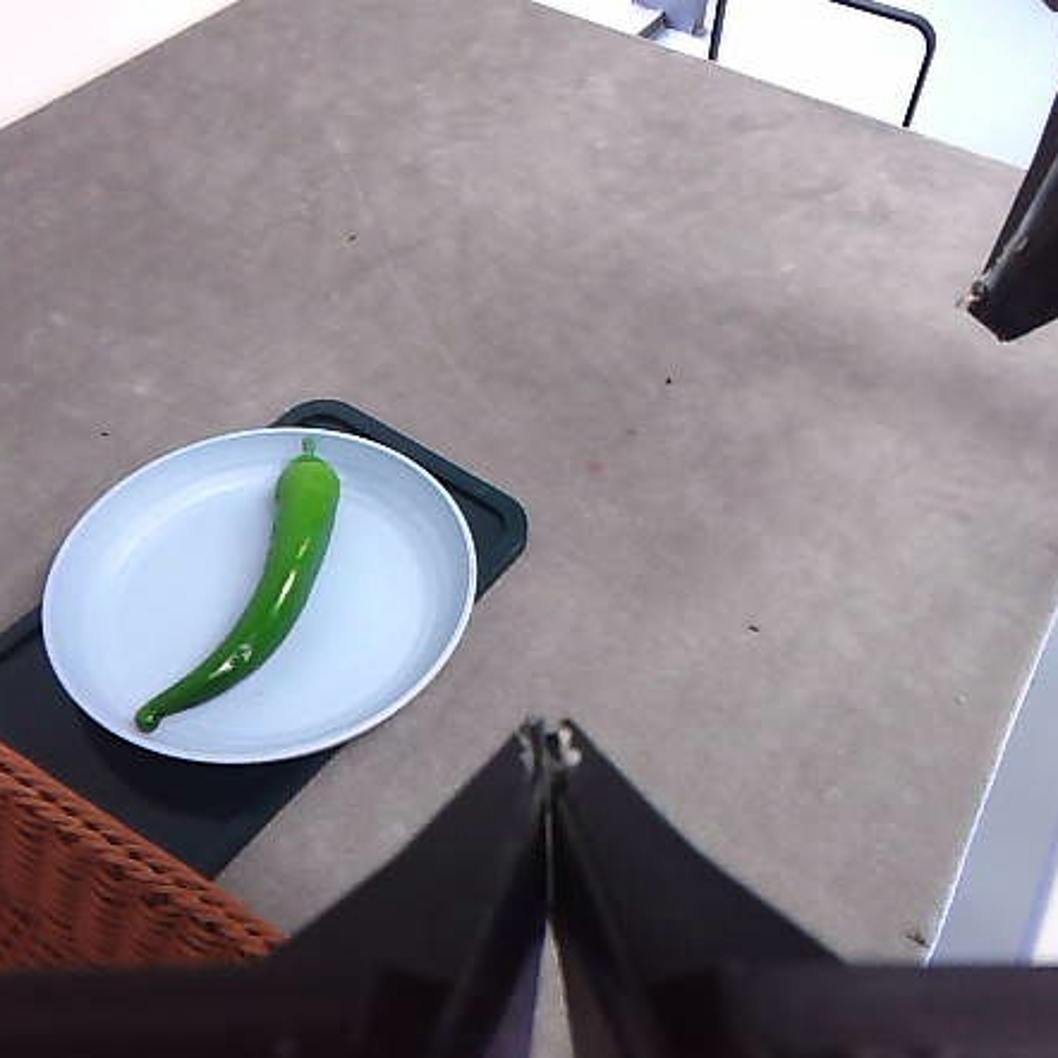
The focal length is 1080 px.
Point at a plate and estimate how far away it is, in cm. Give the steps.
Location: (156, 570)
Opposite edges: (44, 596), (472, 596)
Size in the image = 472 − 44 = 428 px
Physical size ≈ 20.2 cm
Distance from the camera = focal length × physical size / size in the image = 1080 × 20.2 / 428 = 51.0 cm
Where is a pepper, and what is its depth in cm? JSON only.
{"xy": [309, 487], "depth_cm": 56.8}
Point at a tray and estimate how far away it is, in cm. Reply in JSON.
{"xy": [199, 810], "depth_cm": 47.1}
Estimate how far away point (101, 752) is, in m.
0.48
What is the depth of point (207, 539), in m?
0.57
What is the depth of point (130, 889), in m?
0.39
